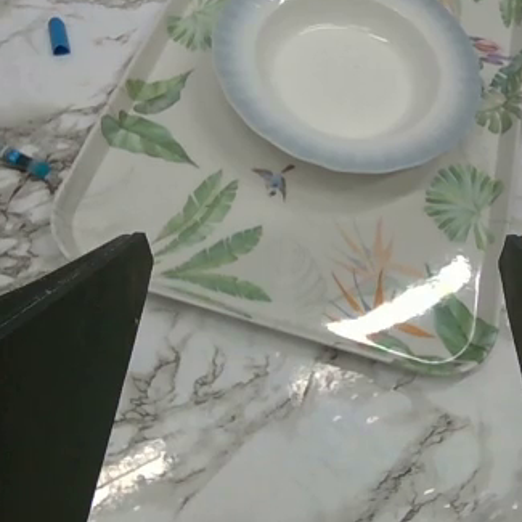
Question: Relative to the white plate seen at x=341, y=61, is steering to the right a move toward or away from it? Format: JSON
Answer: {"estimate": "toward"}

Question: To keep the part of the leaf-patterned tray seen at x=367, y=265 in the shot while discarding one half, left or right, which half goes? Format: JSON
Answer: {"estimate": "left"}

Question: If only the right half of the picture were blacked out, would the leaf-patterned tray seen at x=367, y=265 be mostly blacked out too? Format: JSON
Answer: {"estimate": "yes"}

